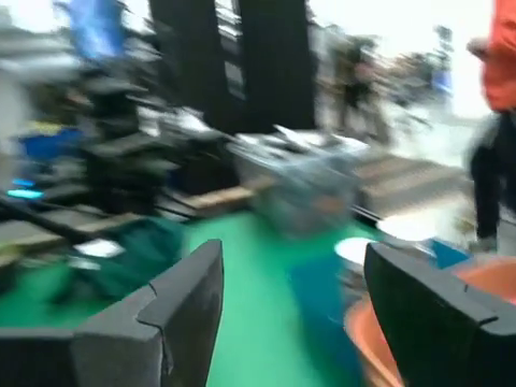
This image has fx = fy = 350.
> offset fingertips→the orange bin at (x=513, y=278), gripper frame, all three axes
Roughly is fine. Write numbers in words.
Twenty-three centimetres right / fourteen centimetres down / nineteen centimetres forward.
